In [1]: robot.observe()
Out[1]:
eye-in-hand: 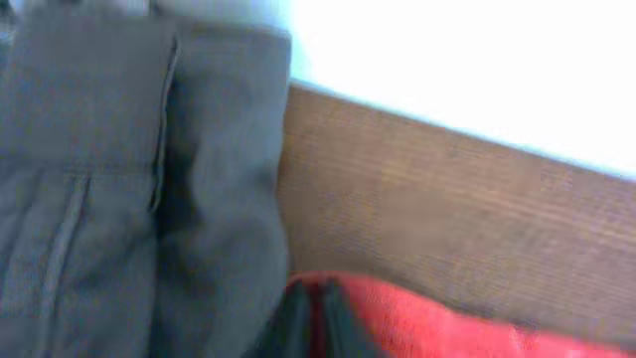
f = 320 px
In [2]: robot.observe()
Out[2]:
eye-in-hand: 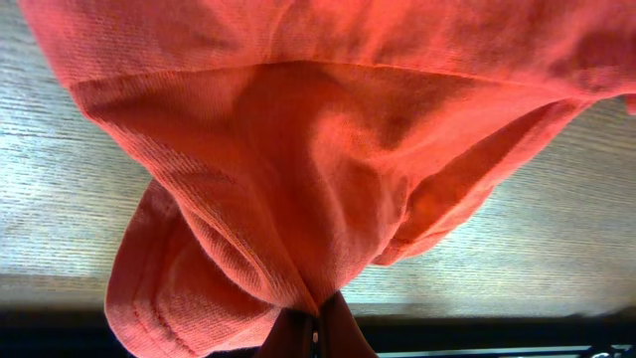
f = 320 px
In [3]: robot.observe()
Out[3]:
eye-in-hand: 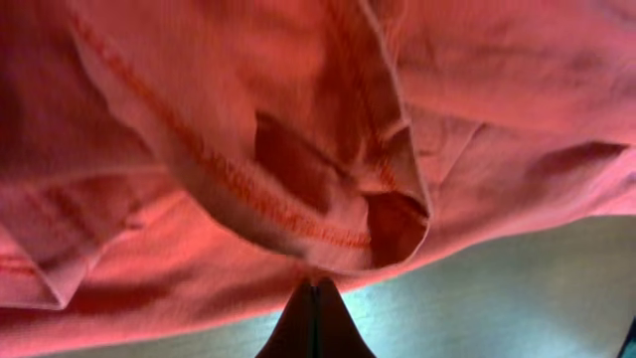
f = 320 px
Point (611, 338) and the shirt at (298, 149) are 21.7 in apart.
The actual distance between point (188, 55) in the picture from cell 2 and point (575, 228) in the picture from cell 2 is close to 9.0 in.
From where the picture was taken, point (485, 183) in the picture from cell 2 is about 5.8 in away.
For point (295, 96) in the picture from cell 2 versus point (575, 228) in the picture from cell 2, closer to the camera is point (295, 96) in the picture from cell 2.
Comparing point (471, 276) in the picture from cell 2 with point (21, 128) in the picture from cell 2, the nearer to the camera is point (21, 128) in the picture from cell 2.
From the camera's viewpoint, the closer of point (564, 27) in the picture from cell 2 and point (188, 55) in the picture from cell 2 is point (188, 55) in the picture from cell 2.
